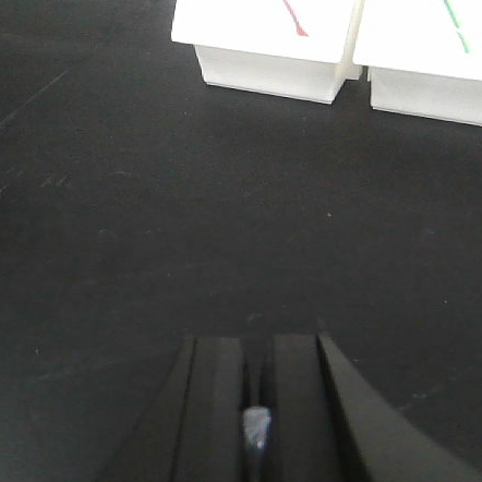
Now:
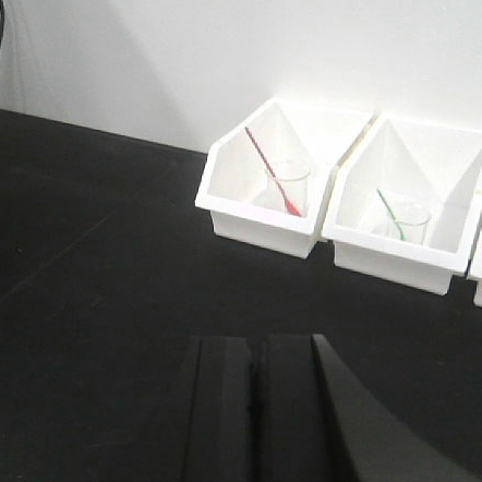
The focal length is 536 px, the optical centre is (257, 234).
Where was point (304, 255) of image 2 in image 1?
[329, 99]
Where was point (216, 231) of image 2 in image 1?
[206, 79]
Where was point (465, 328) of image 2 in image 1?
out of view
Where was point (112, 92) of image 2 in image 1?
out of view
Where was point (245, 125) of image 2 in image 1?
out of view
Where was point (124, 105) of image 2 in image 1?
out of view
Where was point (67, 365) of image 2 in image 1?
[6, 269]
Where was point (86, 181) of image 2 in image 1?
[35, 35]
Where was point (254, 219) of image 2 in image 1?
[255, 50]
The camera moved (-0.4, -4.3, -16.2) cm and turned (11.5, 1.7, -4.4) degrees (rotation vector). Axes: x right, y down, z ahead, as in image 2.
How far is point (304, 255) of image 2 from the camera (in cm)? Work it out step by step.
Same point in image 1: (329, 99)
Lens distortion: small
Without the rotation = (329, 99) rotated by (-11.5, -1.7, 4.4) degrees = (317, 215)
Disparity in y = 215 - 255 = -40 px
Pixels from centre = 215 - 234 = -19 px
Depth = (focal length · move down - pixels from centre · move ahead) / disparity = (536 · (-4.3) - (-19) · (-16.2)) / (-40) = (-2304.8 - 307.8) / (-40) = -2612.6 / (-40) = 65.3 cm
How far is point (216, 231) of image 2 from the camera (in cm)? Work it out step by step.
Same point in image 1: (206, 79)
Lens distortion: small
Without the rotation = (206, 79) rotated by (-11.5, -1.7, 4.4) degrees = (200, 186)
Disparity in y = 186 - 231 = -45 px
Pixels from centre = 186 - 234 = -48 px
Depth = (focal length · move down - pixels from centre · move ahead) / disparity = (536 · (-4.3) - (-48) · (-16.2)) / (-45) = (-2304.8 - 777.6) / (-45) = -3082.4 / (-45) = 68.5 cm
